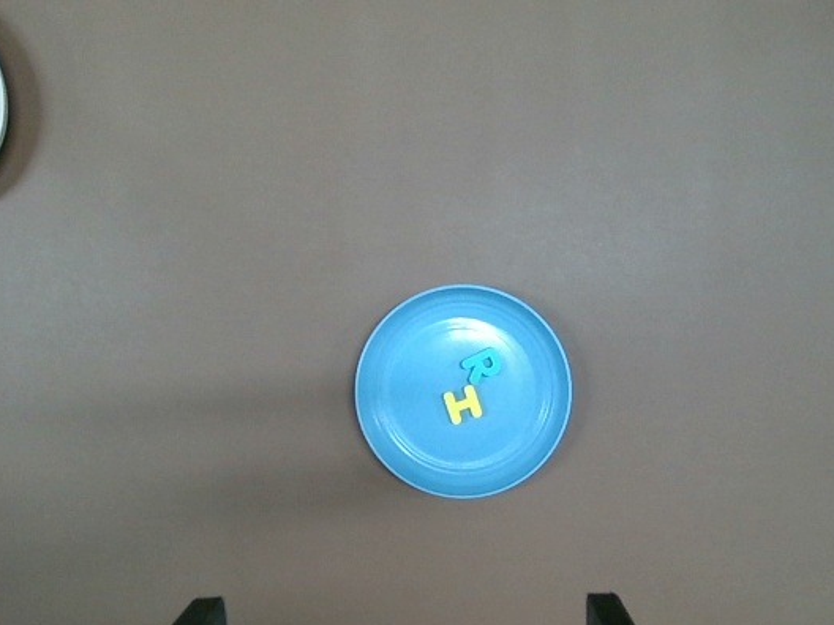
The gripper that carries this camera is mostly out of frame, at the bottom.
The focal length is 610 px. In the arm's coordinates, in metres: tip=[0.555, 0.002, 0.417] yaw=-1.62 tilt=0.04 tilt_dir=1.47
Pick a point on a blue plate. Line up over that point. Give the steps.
Blue plate: pixel (465, 377)
Where the gripper would land: (451, 395)
Offset right in the image ≈ 0.013 m
Offset up in the image ≈ 0.016 m
Image right, in the arm's axes = (cos(yaw), sin(yaw)) = (cos(-1.62), sin(-1.62)) = (-0.049, -0.999)
Image up, in the arm's axes = (-sin(yaw), cos(yaw)) = (0.999, -0.049)
Move = offset right · image right + offset up · image up = 0.013 · (-0.049, -0.999) + 0.016 · (0.999, -0.049) = (0.015, -0.014) m
New position = tip + move = (0.555, 0.002) + (0.015, -0.014) = (0.570, -0.012) m
Distance to move = √(0.015² + (-0.014)²) = 0.021 m
Lined up to begin with (within 0.02 m)? 0.021 ≥ 0.02, so no
